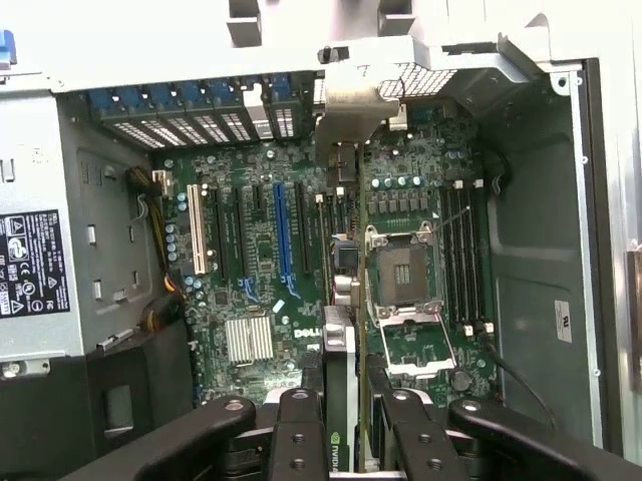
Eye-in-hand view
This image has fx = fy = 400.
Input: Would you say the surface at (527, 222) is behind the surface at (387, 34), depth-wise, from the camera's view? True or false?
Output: False.
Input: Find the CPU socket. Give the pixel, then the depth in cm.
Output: (401, 271), 40 centimeters
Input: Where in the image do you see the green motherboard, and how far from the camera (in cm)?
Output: (260, 252), 39 centimeters
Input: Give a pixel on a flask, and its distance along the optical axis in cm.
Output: No flask in this image.
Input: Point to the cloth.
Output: No cloth visible.
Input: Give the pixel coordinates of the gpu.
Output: (339, 351)
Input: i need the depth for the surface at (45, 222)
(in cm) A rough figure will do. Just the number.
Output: 24
